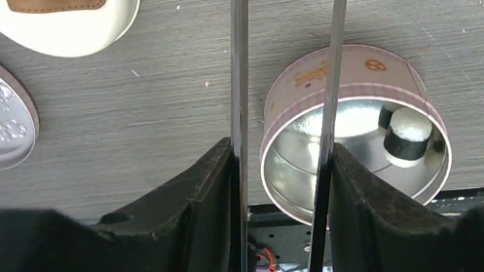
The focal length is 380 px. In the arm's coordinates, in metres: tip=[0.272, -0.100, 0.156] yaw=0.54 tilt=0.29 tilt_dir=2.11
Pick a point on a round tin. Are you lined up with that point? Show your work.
Round tin: at (6, 123)
Where the gripper would land: (281, 14)
Offset right in the picture ~ -0.239 m
Offset up in the picture ~ -0.104 m
Picture right, in the arm's axes = (cos(yaw), sin(yaw)) = (cos(0.54), sin(0.54)) = (0.858, 0.514)
Picture up, in the arm's axes = (-sin(yaw), cos(yaw)) = (-0.514, 0.858)
Move = offset right * picture right + offset up * picture up = -0.239 * (0.858, 0.514) + (-0.104) * (-0.514, 0.858) = (-0.152, -0.212) m
Goal = tip + move = (0.272, -0.100) + (-0.152, -0.212) = (0.120, -0.312) m
Length of the move = sqrt((-0.152)**2 + (-0.212)**2) = 0.261 m
Lined up (within 0.02 m)? 0.261 >= 0.02, so no
